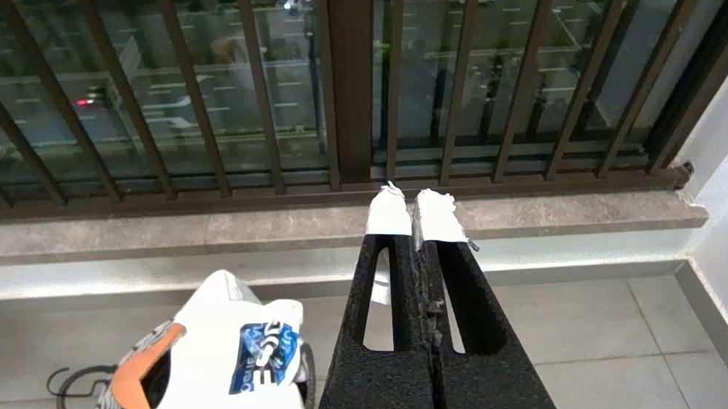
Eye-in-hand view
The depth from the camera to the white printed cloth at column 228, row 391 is 0.78m.
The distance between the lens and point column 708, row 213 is 1.13m.
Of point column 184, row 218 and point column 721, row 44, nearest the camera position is point column 721, row 44.
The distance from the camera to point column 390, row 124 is 0.99m.
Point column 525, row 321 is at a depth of 1.24m.
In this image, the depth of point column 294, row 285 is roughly 1.26m.
